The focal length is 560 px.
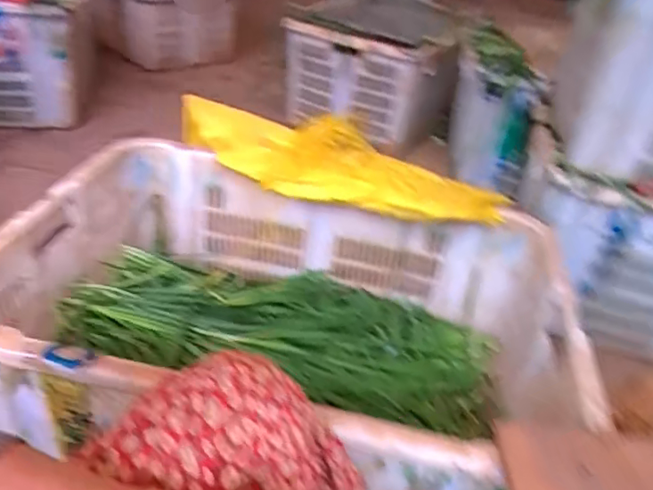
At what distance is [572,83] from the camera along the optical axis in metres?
0.999

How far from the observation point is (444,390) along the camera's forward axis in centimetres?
74.6

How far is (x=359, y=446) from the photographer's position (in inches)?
19.16

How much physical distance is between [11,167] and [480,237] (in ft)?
4.513

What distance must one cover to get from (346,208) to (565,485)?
0.508 m

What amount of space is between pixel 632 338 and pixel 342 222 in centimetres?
68.8

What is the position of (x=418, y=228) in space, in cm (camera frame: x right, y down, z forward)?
(14.0, -2.5, 85.2)

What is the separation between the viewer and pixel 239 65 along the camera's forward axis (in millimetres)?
2224

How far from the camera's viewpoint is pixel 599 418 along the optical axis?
54.6 centimetres

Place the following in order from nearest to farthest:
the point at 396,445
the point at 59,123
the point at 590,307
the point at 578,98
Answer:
the point at 396,445, the point at 578,98, the point at 590,307, the point at 59,123

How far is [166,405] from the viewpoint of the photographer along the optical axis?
1.270 feet

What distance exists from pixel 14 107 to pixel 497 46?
1.456 metres

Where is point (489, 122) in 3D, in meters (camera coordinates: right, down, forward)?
(0.442, -0.332, 1.508)

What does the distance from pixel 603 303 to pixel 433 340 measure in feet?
1.500

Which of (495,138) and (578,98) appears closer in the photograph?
(578,98)

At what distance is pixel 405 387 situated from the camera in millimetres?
713

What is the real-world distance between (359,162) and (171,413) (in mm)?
535

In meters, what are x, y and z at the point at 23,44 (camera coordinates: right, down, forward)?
(-0.899, -0.594, 1.652)

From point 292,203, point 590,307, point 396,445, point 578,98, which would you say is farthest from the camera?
point 590,307

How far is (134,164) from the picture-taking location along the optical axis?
879 mm

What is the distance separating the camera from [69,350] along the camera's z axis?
511 millimetres

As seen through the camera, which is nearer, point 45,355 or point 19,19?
point 45,355

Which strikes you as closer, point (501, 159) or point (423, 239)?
point (423, 239)
